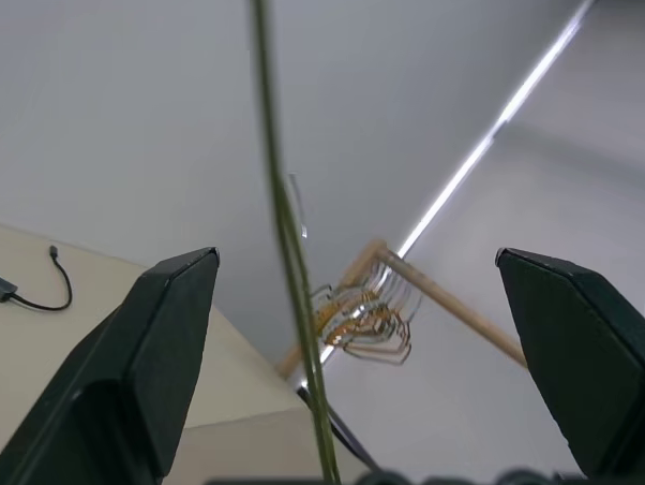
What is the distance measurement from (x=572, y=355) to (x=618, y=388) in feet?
0.04

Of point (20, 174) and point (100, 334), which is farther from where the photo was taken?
point (20, 174)

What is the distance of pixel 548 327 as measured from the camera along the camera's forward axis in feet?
0.28

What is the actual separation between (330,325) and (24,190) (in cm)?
49.4

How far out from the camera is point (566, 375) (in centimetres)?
7.9

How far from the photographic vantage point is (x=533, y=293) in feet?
0.30

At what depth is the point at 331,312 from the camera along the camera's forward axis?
0.72 meters

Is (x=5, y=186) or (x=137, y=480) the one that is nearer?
(x=137, y=480)

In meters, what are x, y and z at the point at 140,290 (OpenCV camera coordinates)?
(-0.033, 0.009, 0.076)

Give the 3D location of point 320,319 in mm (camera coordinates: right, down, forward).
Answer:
(-3, 130, 720)

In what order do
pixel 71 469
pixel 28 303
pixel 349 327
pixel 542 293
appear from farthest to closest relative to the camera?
pixel 349 327 > pixel 28 303 > pixel 542 293 > pixel 71 469

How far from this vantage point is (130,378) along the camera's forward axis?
6.0cm

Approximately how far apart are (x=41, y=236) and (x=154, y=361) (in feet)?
2.20

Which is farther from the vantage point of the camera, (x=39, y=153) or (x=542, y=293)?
(x=39, y=153)

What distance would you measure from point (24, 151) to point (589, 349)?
0.66m

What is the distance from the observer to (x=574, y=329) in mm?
76

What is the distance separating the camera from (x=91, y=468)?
0.201 ft

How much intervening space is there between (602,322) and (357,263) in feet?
2.57

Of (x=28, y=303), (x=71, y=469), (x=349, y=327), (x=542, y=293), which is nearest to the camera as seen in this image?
(x=71, y=469)

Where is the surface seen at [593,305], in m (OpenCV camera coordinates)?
(0.047, 0.011, 0.073)

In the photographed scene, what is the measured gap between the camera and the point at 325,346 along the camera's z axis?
759mm

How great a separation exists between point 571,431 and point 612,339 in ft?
0.07

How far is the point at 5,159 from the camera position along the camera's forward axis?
0.53m
